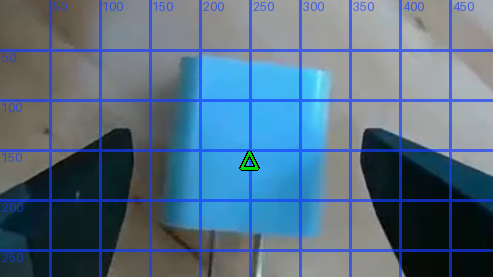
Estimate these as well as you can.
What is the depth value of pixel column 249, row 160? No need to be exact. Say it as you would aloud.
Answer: Ten centimetres.
